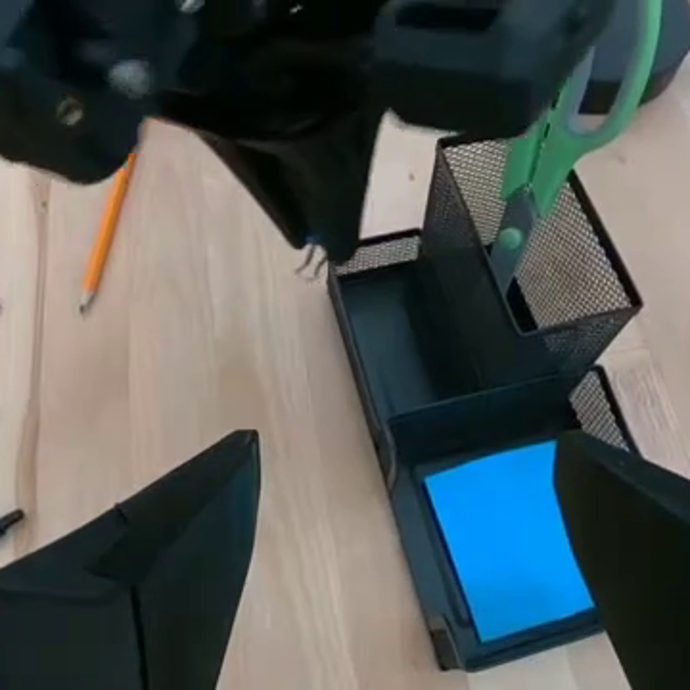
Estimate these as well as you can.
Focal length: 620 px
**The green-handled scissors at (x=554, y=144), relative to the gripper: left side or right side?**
Right.

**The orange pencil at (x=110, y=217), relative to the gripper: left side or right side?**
Left.

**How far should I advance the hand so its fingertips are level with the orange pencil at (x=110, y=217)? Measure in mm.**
274mm.

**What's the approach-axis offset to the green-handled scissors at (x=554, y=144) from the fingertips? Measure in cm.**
17.6cm.

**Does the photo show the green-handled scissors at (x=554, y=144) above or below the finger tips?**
Above.

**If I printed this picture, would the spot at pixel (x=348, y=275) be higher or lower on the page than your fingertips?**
Higher.

